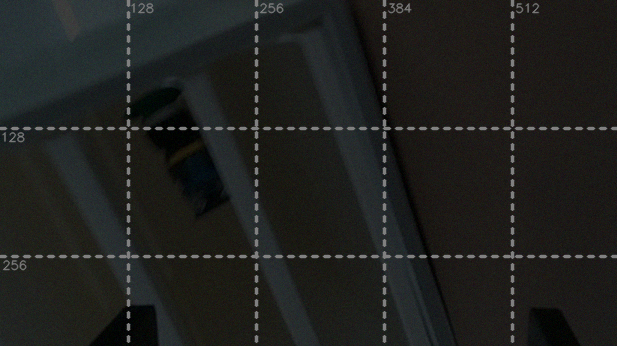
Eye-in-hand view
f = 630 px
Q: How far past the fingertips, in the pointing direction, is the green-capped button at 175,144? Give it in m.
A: around 0.196 m
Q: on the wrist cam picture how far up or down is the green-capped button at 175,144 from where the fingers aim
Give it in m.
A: up by 0.023 m
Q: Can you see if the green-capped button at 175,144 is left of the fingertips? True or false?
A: true
